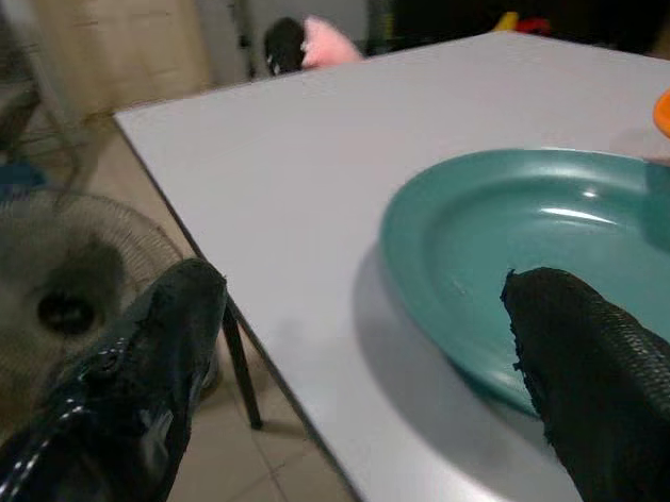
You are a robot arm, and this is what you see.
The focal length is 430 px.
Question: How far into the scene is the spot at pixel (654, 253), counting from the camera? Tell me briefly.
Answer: Close to 23.0 cm.

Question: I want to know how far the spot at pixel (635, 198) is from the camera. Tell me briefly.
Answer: Its depth is about 24.9 cm.

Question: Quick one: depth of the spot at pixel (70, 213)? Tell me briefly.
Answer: Around 77.1 cm.

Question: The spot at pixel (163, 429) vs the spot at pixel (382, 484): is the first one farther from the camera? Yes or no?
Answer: no

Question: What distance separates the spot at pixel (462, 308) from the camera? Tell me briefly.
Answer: Roughly 20.9 cm.

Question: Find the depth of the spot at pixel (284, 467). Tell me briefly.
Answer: I'd say 83.0 cm.

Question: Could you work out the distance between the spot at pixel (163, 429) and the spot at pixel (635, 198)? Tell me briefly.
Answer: approx 27.8 cm

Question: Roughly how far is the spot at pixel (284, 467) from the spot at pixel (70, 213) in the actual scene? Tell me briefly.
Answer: It comes to 61.5 cm.

